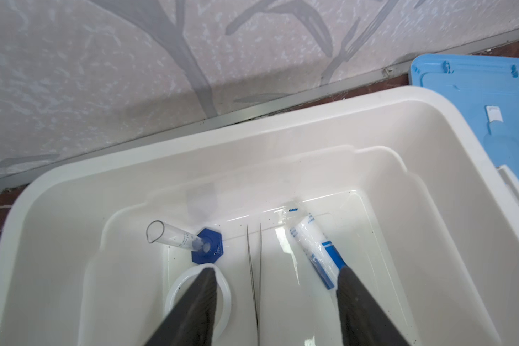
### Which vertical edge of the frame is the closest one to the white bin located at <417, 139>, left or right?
right

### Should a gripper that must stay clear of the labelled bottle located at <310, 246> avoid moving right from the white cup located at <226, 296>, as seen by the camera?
yes

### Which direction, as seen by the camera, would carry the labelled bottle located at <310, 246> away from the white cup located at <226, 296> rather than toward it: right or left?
right

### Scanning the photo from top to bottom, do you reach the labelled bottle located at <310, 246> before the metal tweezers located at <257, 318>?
yes

